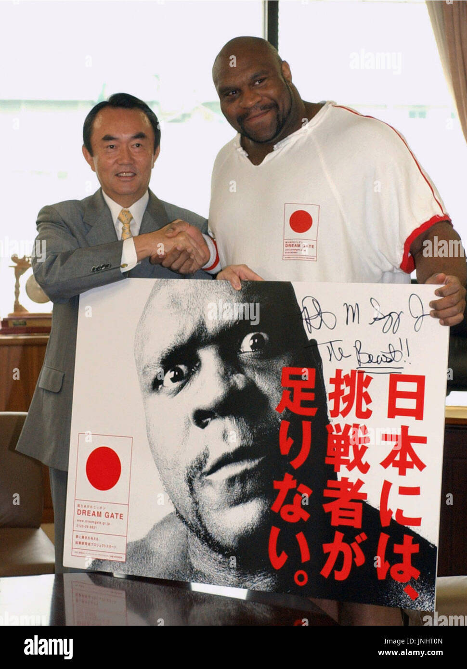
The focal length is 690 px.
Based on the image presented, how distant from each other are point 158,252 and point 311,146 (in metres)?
0.46

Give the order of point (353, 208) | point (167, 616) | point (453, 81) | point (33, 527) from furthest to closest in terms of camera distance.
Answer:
point (453, 81) > point (33, 527) > point (353, 208) > point (167, 616)

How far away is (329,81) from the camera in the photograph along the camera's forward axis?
4219 millimetres

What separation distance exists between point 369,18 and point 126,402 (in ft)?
11.9

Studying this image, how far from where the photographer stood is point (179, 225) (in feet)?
5.43

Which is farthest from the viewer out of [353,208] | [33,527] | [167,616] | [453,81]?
[453,81]

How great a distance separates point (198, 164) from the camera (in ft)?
13.9

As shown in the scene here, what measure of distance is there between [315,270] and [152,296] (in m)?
0.43

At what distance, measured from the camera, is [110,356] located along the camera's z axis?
141cm

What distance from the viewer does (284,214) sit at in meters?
1.64

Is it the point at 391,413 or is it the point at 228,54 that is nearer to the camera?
the point at 391,413

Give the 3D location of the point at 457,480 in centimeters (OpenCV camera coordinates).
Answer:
(82, 53, 253)

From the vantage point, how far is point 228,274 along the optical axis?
146 centimetres

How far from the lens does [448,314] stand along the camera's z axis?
1.22m

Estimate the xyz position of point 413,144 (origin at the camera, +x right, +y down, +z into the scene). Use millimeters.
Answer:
(1104, -1166, 4230)

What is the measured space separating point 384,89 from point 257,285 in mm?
3311

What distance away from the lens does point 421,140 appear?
4223 mm

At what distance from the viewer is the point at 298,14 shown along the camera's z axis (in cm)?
422

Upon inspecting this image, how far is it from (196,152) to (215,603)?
338 centimetres

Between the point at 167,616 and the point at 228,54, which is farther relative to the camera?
the point at 228,54

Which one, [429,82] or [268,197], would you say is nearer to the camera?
[268,197]

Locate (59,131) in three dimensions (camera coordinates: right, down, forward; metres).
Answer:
(-1.04, -1.22, 4.14)

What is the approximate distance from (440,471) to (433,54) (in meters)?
3.67
